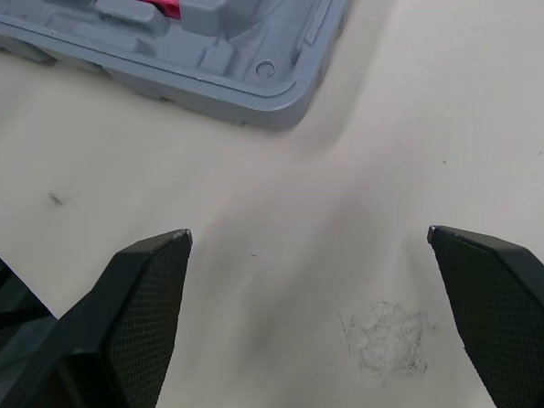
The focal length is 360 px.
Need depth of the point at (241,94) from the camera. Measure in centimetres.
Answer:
The depth is 12.0 cm.
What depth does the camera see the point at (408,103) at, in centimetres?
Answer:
Roughly 13.5 cm.
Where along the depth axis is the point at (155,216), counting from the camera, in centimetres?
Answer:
It's about 13.2 cm away.
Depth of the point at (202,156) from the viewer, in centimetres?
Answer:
Roughly 13.7 cm.
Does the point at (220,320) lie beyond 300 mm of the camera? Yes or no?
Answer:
No.
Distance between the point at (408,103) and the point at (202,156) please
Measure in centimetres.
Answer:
It's about 8.1 cm.
